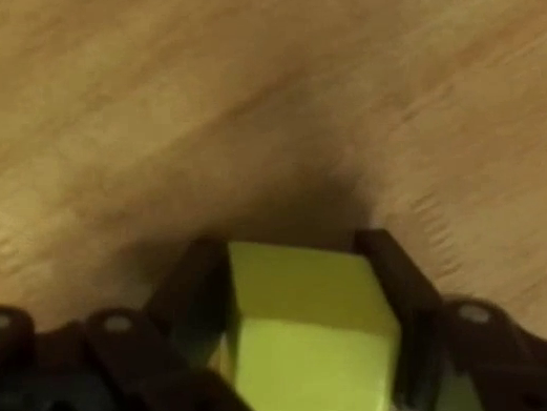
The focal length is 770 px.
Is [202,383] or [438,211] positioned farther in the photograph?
[438,211]

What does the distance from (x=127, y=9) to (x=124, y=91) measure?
0.051 feet

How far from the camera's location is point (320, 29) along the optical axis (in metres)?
0.153

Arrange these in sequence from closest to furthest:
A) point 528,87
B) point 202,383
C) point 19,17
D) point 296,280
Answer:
point 202,383 < point 19,17 < point 296,280 < point 528,87

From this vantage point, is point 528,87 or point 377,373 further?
point 528,87

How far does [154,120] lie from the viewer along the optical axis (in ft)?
0.484

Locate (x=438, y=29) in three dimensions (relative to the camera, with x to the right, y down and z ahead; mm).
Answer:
(33, -36, 164)

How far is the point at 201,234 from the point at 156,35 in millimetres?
44

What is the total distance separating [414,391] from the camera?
0.144 meters

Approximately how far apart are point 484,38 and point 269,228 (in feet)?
0.195

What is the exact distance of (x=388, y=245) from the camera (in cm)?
16.2

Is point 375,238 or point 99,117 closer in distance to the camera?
point 99,117

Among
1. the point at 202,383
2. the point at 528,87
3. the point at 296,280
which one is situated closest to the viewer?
the point at 202,383

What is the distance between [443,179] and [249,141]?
49 mm

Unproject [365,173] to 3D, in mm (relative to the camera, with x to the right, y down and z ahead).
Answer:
(19, -7, 172)

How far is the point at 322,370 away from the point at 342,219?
4.4cm

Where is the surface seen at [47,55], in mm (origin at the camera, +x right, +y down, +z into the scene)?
(-41, -27, 134)

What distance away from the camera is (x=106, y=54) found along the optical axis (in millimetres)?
138

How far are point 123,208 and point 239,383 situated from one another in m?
0.062

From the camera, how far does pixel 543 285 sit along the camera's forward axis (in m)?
0.208

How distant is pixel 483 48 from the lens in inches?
6.68

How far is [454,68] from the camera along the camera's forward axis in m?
0.169

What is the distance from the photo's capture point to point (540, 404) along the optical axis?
103 mm
